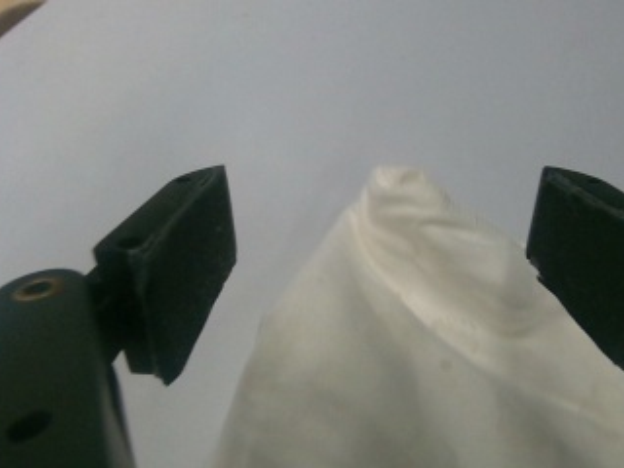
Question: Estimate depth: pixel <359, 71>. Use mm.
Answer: 210

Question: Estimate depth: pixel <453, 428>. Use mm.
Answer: 142

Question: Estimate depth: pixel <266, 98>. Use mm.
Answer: 202

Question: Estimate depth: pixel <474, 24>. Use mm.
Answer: 225

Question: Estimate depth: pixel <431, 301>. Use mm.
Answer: 160

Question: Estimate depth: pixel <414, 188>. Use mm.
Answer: 183

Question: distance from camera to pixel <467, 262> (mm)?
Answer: 168

